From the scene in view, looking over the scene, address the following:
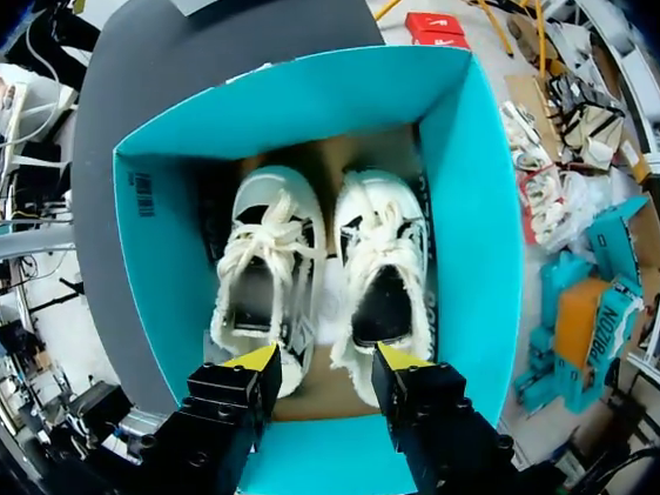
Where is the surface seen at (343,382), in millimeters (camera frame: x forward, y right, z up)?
(306, 19, -186)

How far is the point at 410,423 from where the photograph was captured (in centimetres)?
6.0

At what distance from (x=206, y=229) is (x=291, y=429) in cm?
30.8

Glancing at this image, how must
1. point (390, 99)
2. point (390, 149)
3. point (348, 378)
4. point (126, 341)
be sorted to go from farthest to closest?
point (126, 341), point (348, 378), point (390, 149), point (390, 99)

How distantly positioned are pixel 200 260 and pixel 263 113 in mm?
171

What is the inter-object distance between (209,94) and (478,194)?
0.201 meters

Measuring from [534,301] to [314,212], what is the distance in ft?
4.504

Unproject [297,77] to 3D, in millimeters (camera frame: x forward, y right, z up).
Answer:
(133, -21, 111)

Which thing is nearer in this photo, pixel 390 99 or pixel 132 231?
pixel 132 231

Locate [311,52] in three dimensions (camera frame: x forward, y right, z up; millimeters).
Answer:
(263, -24, 269)

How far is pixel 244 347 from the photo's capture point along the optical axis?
0.677ft

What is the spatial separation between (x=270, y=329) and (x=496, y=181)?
20.8 cm

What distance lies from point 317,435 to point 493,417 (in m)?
0.244

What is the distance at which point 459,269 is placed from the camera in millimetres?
204

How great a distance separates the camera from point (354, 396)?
1.009ft

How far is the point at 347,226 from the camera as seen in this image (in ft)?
0.677

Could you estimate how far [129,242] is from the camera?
0.152 m

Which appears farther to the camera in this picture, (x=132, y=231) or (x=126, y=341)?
(x=126, y=341)

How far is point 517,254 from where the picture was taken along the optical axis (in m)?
0.127

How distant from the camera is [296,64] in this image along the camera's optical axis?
0.397 ft

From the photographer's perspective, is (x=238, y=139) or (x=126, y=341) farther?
(x=126, y=341)

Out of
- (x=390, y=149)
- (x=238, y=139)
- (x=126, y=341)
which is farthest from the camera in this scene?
(x=126, y=341)

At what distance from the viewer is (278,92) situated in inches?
5.78
